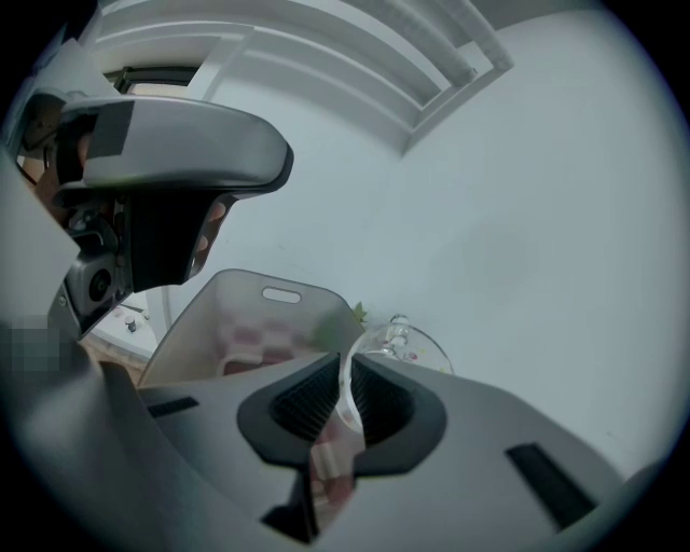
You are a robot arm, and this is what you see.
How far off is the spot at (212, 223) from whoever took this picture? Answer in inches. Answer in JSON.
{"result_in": 3}
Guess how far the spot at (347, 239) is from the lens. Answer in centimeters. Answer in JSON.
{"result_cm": 78}
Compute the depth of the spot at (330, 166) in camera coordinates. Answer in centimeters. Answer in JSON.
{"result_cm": 62}
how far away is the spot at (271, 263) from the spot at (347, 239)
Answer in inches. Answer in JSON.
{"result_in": 15}
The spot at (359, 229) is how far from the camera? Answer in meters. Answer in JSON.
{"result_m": 0.78}
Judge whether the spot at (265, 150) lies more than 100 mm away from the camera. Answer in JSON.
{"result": false}
